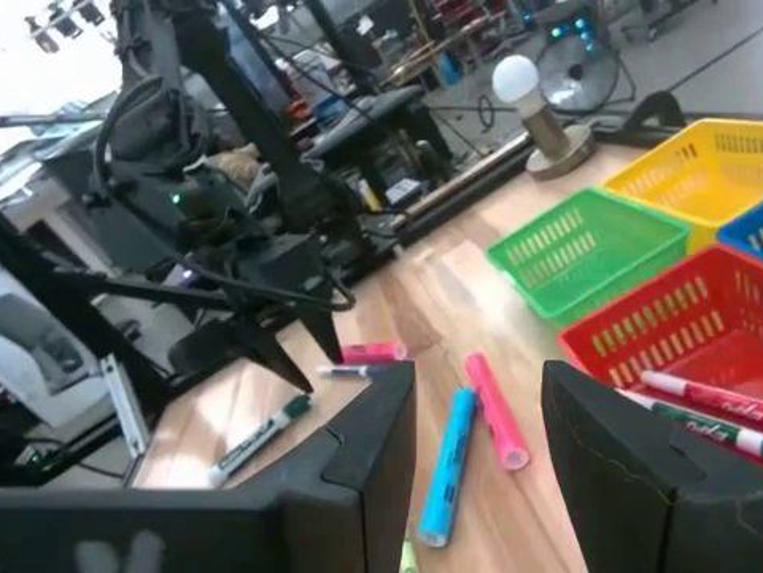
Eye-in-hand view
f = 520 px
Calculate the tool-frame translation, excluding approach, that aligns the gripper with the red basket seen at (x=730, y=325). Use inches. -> 6.8 to the right / 3.0 down
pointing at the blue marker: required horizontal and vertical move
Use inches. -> 0.2 to the left / 6.9 down
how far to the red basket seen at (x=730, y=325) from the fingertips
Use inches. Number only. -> 10.6
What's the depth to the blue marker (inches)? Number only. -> 12.2
